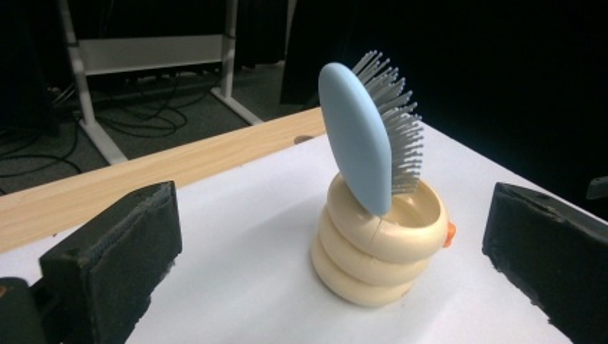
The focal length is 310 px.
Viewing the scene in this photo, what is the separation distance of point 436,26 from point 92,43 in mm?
1398

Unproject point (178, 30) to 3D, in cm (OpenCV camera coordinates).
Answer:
(-65.5, -74.4, 163.1)

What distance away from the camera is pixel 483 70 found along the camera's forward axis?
108.6 cm

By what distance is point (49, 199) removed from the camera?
31.6 cm

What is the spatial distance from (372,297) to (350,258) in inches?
1.78

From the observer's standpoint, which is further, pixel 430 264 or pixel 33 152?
pixel 33 152

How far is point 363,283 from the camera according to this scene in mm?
257

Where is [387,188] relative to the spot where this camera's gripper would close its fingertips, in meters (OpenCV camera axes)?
(0.039, 0.003, 0.067)

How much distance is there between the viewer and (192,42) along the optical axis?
5.151ft

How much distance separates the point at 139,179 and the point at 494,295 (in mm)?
412

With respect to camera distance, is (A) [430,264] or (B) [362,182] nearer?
(B) [362,182]

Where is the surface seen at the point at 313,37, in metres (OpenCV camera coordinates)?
(0.055, -0.676, 1.567)

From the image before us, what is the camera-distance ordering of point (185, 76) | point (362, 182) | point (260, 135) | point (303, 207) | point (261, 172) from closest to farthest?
1. point (362, 182)
2. point (303, 207)
3. point (261, 172)
4. point (260, 135)
5. point (185, 76)

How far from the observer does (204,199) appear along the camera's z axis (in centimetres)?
33.9

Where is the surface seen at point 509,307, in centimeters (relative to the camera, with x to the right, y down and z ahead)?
(20.9, 13.7, 31.0)

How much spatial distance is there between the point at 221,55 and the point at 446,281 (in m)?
1.707

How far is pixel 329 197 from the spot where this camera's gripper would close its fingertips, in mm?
142

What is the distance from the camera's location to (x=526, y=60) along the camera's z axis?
97.4 centimetres

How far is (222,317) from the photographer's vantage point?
0.244 m

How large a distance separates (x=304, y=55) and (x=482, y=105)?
2.930 feet

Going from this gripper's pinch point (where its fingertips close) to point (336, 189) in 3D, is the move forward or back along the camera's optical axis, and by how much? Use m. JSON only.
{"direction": "forward", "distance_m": 0.139}

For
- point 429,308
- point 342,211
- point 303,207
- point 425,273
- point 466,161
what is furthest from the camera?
point 466,161

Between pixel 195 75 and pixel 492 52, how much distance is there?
172.1 cm

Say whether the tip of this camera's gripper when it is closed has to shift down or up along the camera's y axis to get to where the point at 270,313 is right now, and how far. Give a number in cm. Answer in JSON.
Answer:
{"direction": "down", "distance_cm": 11.0}

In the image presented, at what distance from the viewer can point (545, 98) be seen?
37.46 inches

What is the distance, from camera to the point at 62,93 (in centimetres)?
147.9
